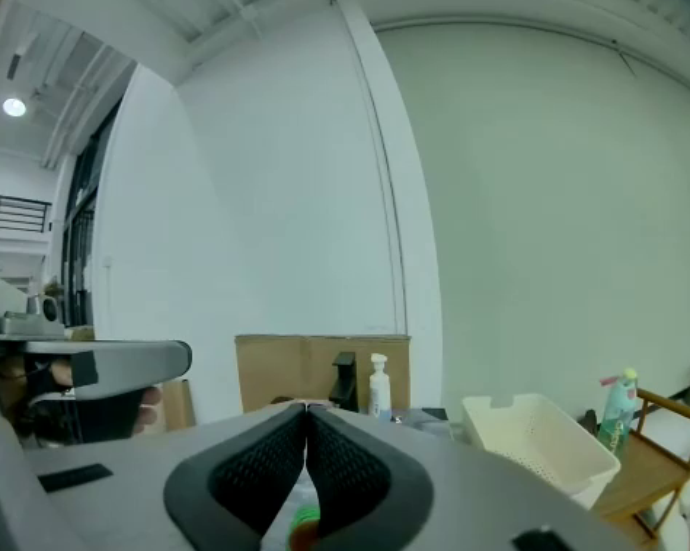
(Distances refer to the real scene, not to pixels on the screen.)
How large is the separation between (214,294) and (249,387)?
39.8 cm

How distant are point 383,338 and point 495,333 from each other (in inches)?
18.11

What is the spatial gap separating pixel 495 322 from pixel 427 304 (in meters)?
0.362

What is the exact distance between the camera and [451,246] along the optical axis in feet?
2.574

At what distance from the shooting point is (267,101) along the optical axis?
827 mm

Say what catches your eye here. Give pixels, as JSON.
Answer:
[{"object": "basket", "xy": [539, 442]}]

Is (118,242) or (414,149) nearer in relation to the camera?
(414,149)

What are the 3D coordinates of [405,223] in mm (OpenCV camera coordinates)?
(173, -149, 622)

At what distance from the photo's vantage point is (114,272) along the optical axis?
104.0cm

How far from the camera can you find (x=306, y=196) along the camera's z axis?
732 mm

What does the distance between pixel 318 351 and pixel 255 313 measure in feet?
0.904

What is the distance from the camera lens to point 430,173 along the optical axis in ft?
2.693

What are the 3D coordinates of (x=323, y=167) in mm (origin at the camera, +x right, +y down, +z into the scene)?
(-65, -376, 727)

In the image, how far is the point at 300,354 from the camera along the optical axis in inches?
25.82

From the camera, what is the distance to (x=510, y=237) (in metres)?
0.739

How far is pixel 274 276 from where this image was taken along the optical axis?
0.730 m

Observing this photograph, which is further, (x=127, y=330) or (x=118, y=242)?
(x=118, y=242)

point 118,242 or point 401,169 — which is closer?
point 401,169
